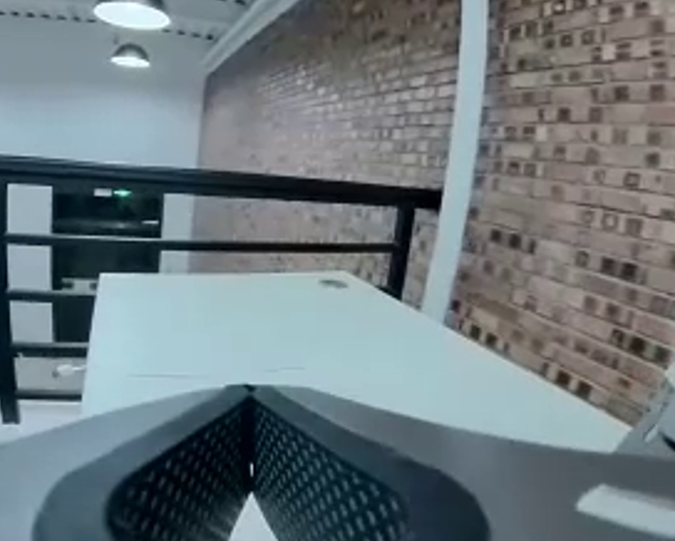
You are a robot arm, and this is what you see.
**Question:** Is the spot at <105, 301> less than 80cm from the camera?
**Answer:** Yes

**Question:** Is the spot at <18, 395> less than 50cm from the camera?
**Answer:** No

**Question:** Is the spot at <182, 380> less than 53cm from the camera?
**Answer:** Yes

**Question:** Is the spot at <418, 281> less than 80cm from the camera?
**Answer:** No

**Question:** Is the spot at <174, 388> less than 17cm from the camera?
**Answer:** No

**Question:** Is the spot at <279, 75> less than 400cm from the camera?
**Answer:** Yes

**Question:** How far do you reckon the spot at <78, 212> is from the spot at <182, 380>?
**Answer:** 624.2cm

